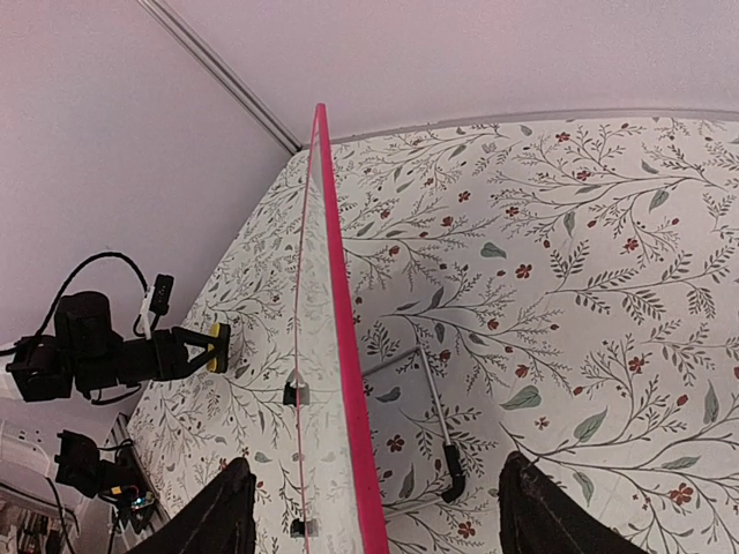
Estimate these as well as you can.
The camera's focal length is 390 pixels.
What's the camera depth reading for the surface at 172,428, in centimeters? Tell me briefly.
Answer: Somewhere near 55.1 cm.
Which has more distance from the camera: the surface at 349,345 or the surface at 598,294? Tell me briefly.
Answer: The surface at 598,294 is the more distant one.
Depth of the surface at 150,332 from the viewer, in centimeters? Tell me briefly.
Answer: It's 45.3 cm away.
The surface at 564,279 vs the surface at 221,383: is the first one nearer the camera? True or false?
Answer: True.
What's the range from the camera to the surface at 566,248, in centimeters? Tell me briefly.
Answer: It's about 34.2 cm away.
Find the real distance, not the image one, between the surface at 349,345 and the surface at 221,383. (Unit: centimeters) Tell me briefly.
Answer: It comes to 48.3 cm.
